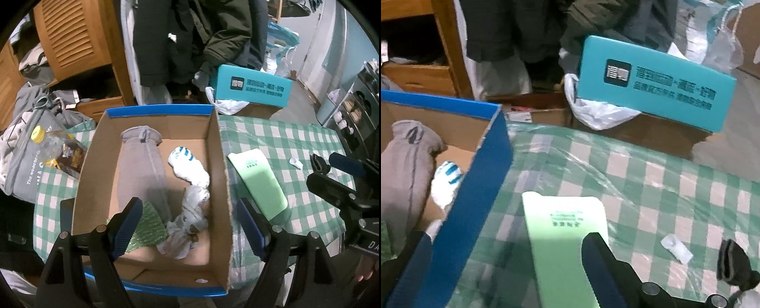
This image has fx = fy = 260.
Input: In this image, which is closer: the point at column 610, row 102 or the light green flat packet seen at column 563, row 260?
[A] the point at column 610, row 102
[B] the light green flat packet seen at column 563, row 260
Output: [B]
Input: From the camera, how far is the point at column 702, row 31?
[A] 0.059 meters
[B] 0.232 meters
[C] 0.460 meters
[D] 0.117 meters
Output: [C]
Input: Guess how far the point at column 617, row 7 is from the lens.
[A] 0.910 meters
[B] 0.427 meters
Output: [B]
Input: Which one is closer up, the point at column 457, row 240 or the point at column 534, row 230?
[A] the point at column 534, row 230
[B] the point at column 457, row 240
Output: [B]
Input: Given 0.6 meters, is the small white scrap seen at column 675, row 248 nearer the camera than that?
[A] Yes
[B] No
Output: [A]
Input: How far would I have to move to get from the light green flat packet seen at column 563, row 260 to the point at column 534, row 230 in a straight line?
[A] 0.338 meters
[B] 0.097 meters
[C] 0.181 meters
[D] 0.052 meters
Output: [D]
